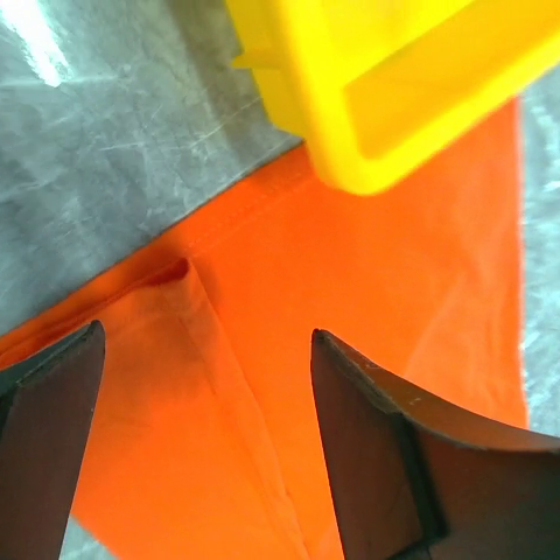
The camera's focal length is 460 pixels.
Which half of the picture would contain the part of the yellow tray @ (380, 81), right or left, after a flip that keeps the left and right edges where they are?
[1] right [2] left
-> 1
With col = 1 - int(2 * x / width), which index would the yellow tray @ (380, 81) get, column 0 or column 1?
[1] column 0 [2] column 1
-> 1
